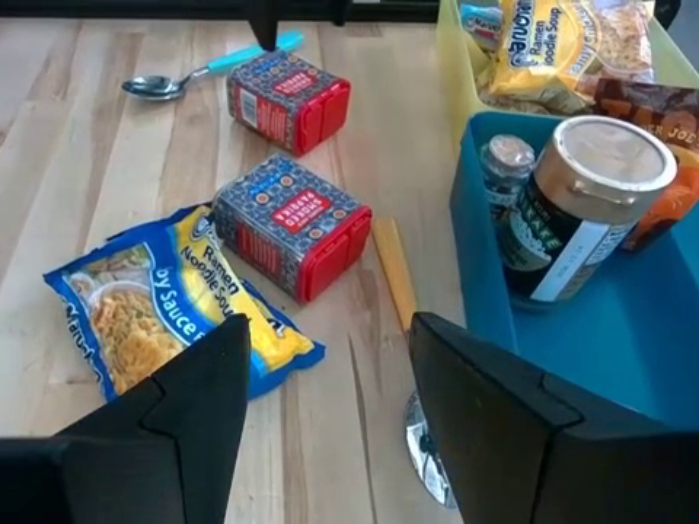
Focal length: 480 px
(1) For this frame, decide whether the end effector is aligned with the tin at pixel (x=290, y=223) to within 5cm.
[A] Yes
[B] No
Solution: A
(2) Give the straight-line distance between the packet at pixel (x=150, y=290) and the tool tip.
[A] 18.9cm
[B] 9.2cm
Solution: A
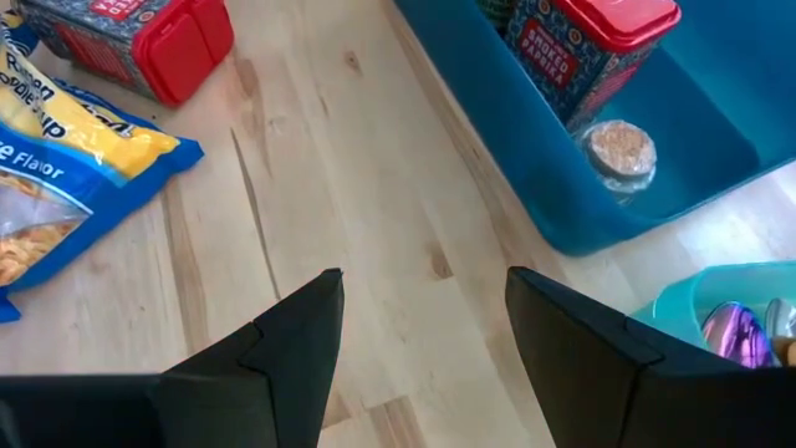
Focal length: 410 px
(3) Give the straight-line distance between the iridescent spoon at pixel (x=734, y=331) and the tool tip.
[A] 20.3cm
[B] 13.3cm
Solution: B
